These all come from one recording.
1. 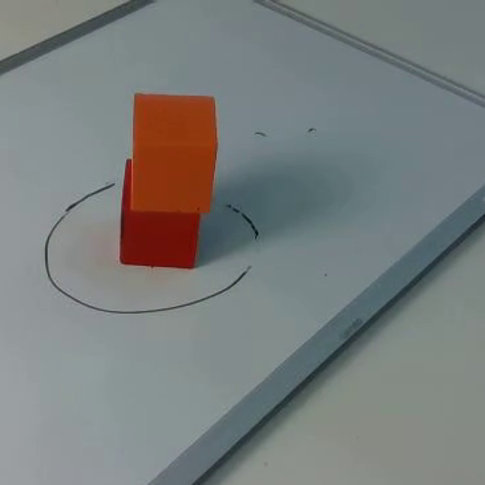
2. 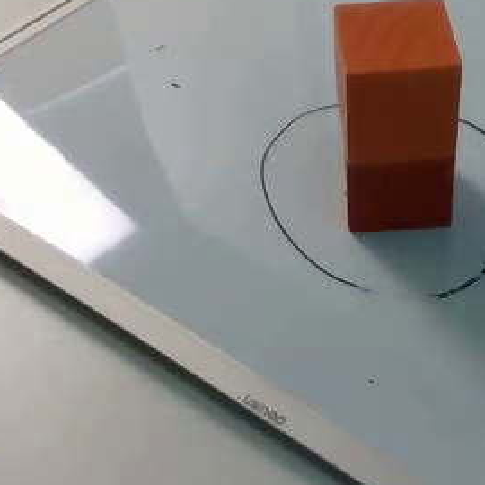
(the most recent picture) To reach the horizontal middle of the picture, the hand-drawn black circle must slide left.
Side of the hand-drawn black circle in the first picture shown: left.
